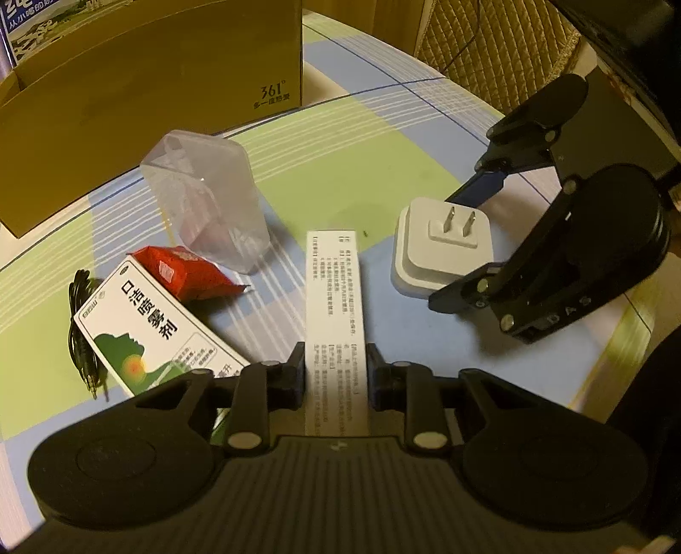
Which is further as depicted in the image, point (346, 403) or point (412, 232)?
point (412, 232)

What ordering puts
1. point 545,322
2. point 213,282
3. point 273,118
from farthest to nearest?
point 273,118, point 213,282, point 545,322

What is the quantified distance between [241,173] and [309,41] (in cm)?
39.2

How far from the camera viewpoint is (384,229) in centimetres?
21.9

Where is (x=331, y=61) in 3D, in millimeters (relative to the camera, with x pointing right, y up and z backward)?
(-10, 282, -356)

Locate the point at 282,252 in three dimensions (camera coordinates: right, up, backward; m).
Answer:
(-0.036, 0.014, -0.205)

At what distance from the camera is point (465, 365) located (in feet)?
0.567

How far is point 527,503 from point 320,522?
36 millimetres

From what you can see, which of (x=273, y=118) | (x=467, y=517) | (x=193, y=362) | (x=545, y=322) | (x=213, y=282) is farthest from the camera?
(x=273, y=118)

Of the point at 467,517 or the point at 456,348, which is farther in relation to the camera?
the point at 456,348

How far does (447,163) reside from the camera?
26.1cm

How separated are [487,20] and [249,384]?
0.885 m

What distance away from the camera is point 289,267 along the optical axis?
7.85 inches

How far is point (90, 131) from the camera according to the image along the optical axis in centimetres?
18.1

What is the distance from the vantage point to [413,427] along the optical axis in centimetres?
6.6

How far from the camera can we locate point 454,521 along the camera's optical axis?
0.038 meters

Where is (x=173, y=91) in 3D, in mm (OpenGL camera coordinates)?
(-135, 149, -203)

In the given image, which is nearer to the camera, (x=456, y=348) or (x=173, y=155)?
(x=173, y=155)

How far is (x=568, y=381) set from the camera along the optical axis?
0.167 m

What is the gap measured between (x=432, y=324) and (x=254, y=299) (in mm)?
109

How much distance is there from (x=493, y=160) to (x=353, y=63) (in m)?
0.294

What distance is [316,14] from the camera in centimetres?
47.4

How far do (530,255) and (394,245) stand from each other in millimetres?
100
